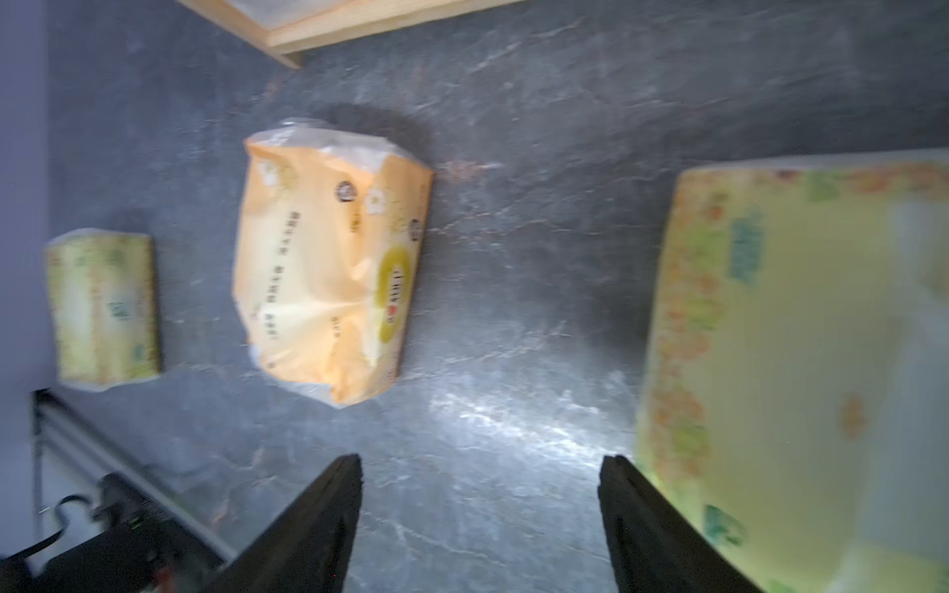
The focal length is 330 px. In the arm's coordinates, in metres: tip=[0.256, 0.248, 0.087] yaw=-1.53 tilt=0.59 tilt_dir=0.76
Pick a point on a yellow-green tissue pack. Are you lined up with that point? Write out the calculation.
Yellow-green tissue pack: pixel (100, 270)
Going straight down, the gripper lands at: (548, 396)
Gap right in the picture: about -0.362 m
Gap up in the picture: about 0.059 m
Picture right, in the arm's axes = (cos(yaw), sin(yaw)) = (cos(-1.53), sin(-1.53)) = (0.041, -0.999)
Picture up, in the arm's axes = (-sin(yaw), cos(yaw)) = (0.999, 0.041)
Move = gap right * picture right + gap up * picture up = -0.362 * (0.041, -0.999) + 0.059 * (0.999, 0.041) = (0.044, 0.364) m
Goal = tip + move = (0.256, 0.248) + (0.044, 0.364) = (0.300, 0.612) m
Length of the move = sqrt(0.044^2 + 0.364^2) = 0.367 m
Lined up (within 0.02 m)? 0.367 >= 0.02, so no
